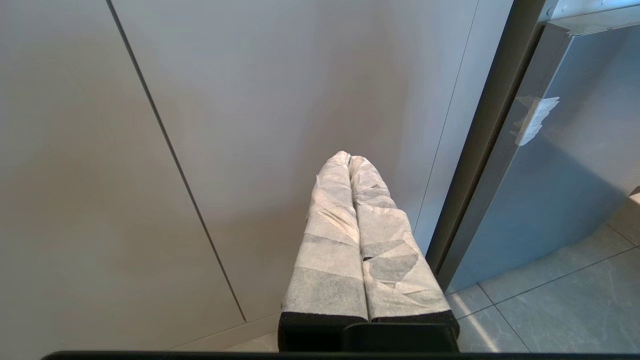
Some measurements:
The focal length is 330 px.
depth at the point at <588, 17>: 0.50 m
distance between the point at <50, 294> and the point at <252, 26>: 0.54 m
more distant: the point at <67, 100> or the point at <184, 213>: the point at <184, 213>
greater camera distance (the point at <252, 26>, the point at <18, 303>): the point at <18, 303>
